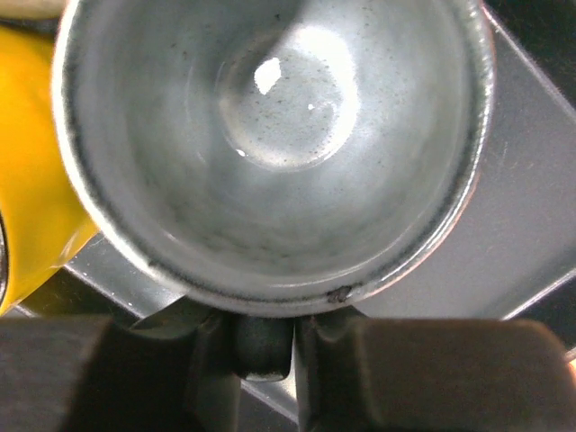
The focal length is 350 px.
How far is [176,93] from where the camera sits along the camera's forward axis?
9.9 centimetres

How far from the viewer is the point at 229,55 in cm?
11.4

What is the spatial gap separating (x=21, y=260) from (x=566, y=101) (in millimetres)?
192

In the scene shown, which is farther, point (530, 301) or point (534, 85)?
point (530, 301)

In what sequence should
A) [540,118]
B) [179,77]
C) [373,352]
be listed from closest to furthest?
[373,352] → [179,77] → [540,118]

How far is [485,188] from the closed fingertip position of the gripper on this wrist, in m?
0.100

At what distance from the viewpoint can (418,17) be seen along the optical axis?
77 mm

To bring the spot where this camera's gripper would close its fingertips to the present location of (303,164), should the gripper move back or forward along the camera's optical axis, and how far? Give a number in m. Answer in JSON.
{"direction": "back", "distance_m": 0.024}

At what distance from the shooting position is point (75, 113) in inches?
2.64

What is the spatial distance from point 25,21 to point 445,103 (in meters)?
0.120

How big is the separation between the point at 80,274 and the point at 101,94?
139 millimetres

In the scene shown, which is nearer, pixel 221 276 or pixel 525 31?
pixel 221 276

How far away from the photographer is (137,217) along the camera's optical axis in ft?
0.250

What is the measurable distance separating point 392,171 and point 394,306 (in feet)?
0.354

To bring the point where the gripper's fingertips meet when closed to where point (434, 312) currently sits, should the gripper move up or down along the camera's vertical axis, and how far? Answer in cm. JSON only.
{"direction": "down", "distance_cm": 3.2}

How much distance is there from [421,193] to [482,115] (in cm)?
2.0

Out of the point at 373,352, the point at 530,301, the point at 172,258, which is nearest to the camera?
the point at 373,352

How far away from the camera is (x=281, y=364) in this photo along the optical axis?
99mm

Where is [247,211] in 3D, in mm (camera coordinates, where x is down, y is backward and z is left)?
(-1, -106, 11)

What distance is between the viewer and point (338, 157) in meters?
0.119

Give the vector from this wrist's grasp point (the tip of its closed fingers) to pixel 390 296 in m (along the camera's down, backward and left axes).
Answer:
(0.023, -0.029, -0.060)

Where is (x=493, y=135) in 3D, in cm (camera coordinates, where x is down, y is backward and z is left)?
(-3.3, -14.5, -8.7)

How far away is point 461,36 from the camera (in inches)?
2.71

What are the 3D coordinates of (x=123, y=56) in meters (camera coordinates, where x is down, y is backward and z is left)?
(-0.035, -0.076, 0.036)

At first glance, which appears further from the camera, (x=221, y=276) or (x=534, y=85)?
(x=534, y=85)

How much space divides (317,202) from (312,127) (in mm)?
31

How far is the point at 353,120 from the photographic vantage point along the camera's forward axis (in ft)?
0.384
